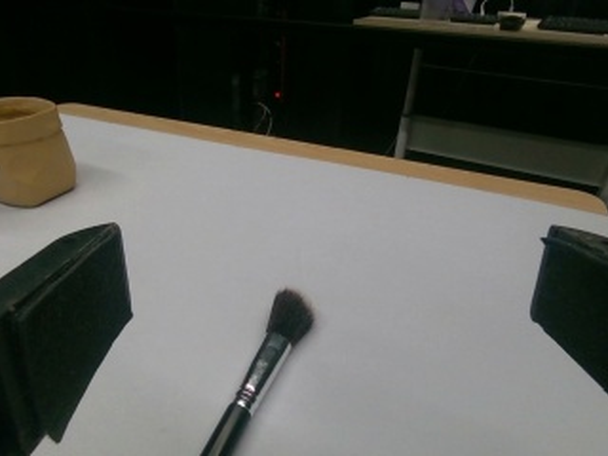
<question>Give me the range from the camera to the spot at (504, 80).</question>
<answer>Approximately 59 in.</answer>
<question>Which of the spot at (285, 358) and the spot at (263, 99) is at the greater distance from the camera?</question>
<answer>The spot at (263, 99).</answer>
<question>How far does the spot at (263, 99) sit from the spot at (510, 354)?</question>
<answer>Approximately 76 in.</answer>
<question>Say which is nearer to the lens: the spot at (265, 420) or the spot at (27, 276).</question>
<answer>The spot at (27, 276).</answer>
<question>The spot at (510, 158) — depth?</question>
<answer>Approximately 62 in.</answer>
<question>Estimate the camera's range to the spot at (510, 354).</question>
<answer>Approximately 9 in.</answer>
